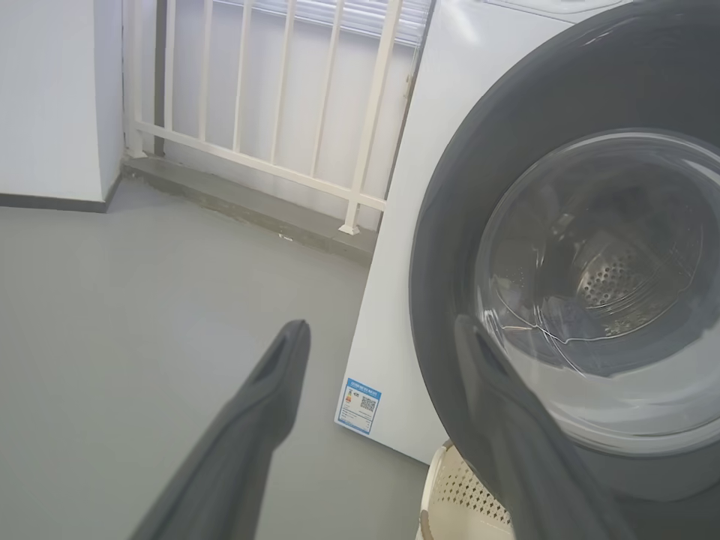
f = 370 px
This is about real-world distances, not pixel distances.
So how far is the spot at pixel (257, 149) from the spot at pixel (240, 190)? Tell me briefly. I get 20.7 cm.
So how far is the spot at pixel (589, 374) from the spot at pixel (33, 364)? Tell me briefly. I get 97.9 cm.
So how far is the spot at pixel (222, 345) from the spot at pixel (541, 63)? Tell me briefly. I get 81.3 cm.
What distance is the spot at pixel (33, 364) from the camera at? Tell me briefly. The depth is 72.8 cm.
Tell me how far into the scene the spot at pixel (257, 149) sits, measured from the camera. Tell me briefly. About 135.4 cm.
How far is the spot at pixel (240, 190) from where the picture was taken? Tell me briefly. Close to 148.5 cm.
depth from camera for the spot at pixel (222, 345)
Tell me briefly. About 86.4 cm from the camera.
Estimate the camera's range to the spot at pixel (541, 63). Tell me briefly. Approximately 35.9 cm.
